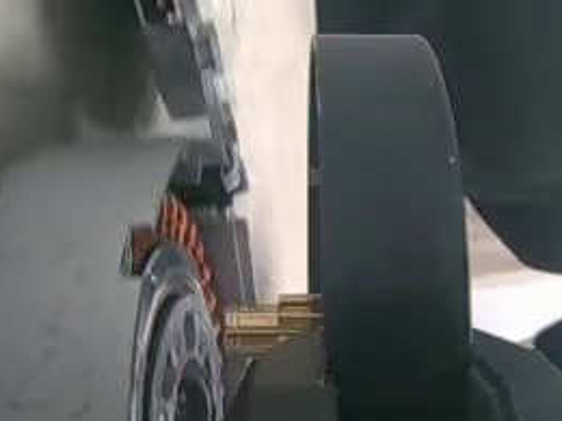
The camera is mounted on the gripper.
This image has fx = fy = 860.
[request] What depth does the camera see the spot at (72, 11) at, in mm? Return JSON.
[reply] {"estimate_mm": 162}
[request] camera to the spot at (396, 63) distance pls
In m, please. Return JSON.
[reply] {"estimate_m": 0.100}
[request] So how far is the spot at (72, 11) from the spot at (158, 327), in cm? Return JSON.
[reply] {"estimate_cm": 7.1}
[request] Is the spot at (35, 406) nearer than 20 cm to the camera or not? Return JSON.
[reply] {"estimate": true}
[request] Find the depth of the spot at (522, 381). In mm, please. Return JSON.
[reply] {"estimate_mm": 74}
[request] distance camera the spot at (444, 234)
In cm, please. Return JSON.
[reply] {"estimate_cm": 8.4}
